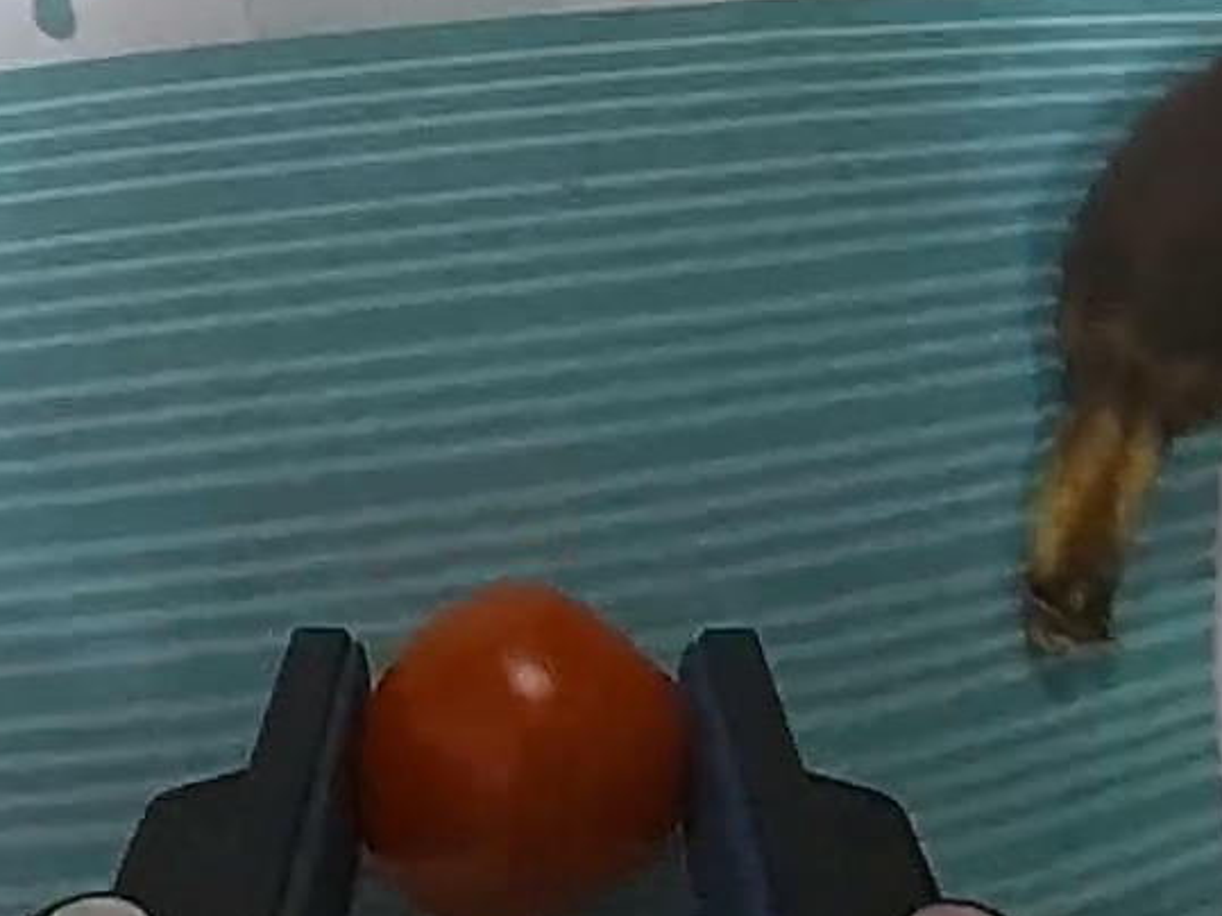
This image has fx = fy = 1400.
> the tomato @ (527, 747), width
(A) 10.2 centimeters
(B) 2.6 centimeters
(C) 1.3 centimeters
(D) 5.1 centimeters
(B)
